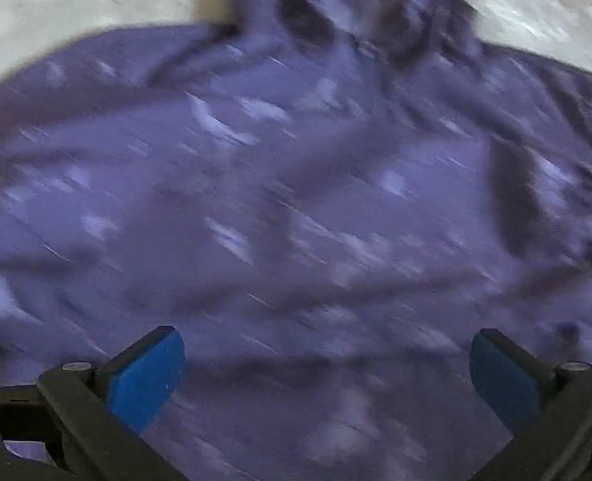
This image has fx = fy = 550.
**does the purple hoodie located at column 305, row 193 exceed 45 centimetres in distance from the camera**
nope

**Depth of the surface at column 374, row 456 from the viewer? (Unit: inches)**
8.6 inches

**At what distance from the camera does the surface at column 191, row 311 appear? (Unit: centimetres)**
23.6 centimetres

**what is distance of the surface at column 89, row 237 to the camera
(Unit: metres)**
0.239 metres

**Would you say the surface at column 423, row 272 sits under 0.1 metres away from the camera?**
nope

